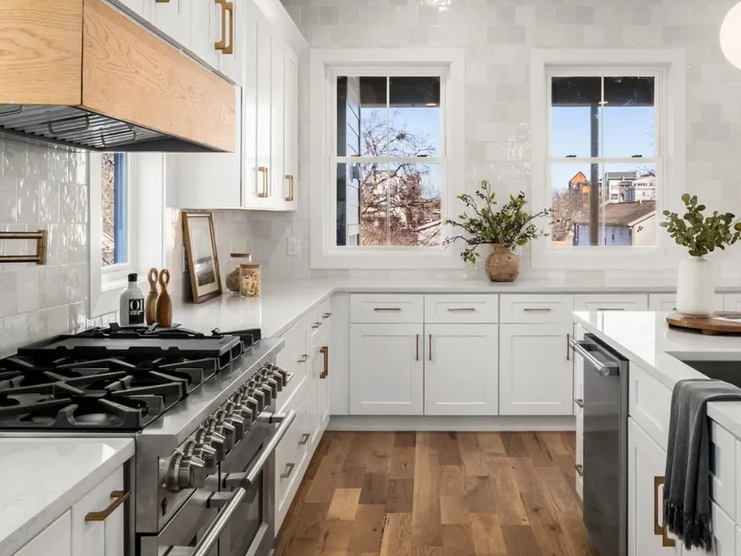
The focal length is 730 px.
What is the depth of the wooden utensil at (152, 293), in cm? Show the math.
Edges: (154, 268), (149, 326)
Physical size: about 22.5 cm
Size in pixels = sqrt((154 - 149)^2 + (326 - 268)^2) = 58 px
Distance = focal length * physical size / size in pixels = 730 * 22.5 / 58 = 283.2 cm
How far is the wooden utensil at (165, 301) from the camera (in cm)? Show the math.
Edges: (164, 268), (164, 327)
Physical size: about 22.3 cm
Size in pixels = 327 - 268 = 59 px
Distance = focal length * physical size / size in pixels = 730 * 22.3 / 59 = 275.9 cm
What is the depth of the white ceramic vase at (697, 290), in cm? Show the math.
Edges: (697, 256), (694, 316)
Physical size: about 21.2 cm
Size in pixels = sqrt((697 - 694)^2 + (316 - 256)^2) = 60 px
Distance = focal length * physical size / size in pixels = 730 * 21.2 / 60 = 257.9 cm
